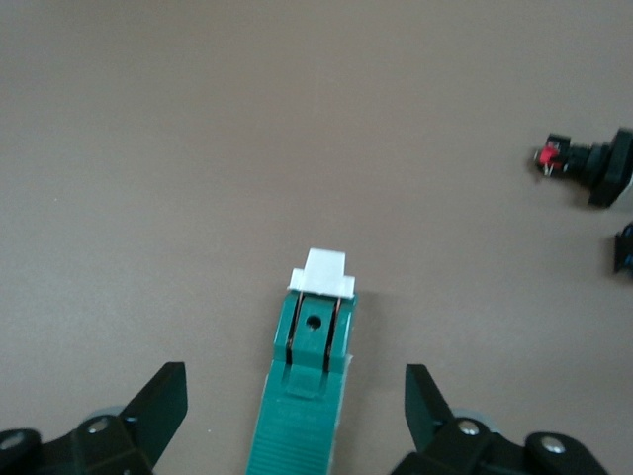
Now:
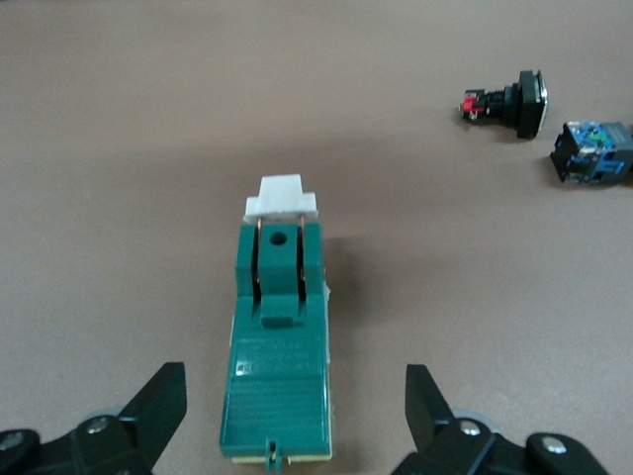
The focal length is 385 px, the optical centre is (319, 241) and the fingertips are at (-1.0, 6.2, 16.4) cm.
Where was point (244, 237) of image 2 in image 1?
[285, 312]
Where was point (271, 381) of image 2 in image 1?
[287, 446]
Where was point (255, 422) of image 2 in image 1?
out of view
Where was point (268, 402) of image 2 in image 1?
[282, 463]
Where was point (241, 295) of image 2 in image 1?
[276, 360]
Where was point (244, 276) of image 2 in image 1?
[280, 350]
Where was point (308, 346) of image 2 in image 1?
[321, 421]
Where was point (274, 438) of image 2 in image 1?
out of view
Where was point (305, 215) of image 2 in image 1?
[341, 298]
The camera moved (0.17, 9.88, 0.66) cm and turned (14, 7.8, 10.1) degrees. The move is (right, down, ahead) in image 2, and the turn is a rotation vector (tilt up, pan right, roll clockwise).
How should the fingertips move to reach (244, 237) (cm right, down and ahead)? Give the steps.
Same point in image 1: (285, 312)
Lens distortion: small
With the camera's turn undone = (285, 312) rotated by (-14, -7.8, -10.1) degrees = (249, 429)
Shift in y = 429 − 237 = 192 px
Pixels from centre = 429 − 241 = 188 px
Depth = (focal length × move down − pixels from centre × move ahead) ÷ shift = (385 × 9.88 − 188 × 0.66) ÷ 192 = (3803.8 − 124.08) ÷ 192 = 3679.72 ÷ 192 = 19.2 cm
Right of the camera = (x − centre x) × depth ÷ focal length = (244 − 319) × 19.2 ÷ 385 = -3.7 cm
Down from the camera = (y − centre y) × depth ÷ focal length = (237 − 241) × 19.2 ÷ 385 = -0.2 cm
Offset = (right, down, depth) − fingertips = (-3.7, -0.2, 19.2) − (-1.0, 6.2, 16.4) = (-2.7, -6.4, 2.8) cm
Between the fingers? no
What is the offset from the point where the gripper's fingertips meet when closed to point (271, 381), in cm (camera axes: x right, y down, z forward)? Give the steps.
Same point in image 1: (287, 446)
Lens distortion: small
With the camera's turn undone = (287, 446) rotated by (-14, -7.8, -10.1) degrees = (276, 601)
Shift in y = 601 − 381 = 220 px
Pixels from centre = 601 − 241 = 360 px
Depth = (focal length × move down − pixels from centre × move ahead) ÷ shift = (385 × 9.88 − 360 × 0.66) ÷ 220 = (3803.8 − 237.6) ÷ 220 = 3566.2 ÷ 220 = 16.2 cm
Right of the camera = (x − centre x) × depth ÷ focal length = (271 − 319) × 16.2 ÷ 385 = -2.0 cm
Down from the camera = (y − centre y) × depth ÷ focal length = (381 − 241) × 16.2 ÷ 385 = 5.9 cm
Offset = (right, down, depth) − fingertips = (-2.0, 5.9, 16.2) − (-1.0, 6.2, 16.4) = (-1.0, -0.3, -0.2) cm
Between the fingers? yes
